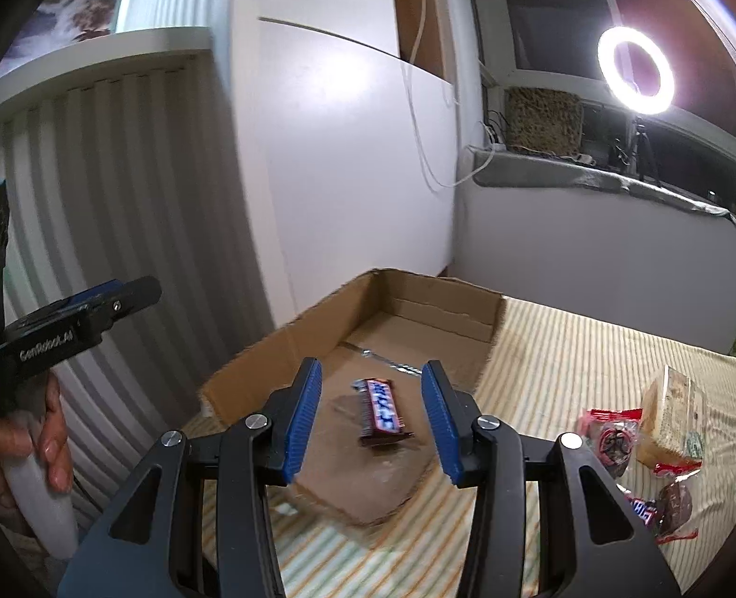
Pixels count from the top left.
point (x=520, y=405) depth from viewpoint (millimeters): 225
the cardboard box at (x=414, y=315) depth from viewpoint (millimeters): 346
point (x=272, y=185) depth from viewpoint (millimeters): 271
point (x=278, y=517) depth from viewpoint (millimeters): 154
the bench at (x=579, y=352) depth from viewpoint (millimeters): 268
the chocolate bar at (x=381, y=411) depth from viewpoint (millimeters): 209
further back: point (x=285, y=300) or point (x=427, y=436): point (x=285, y=300)
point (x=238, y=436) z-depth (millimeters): 66
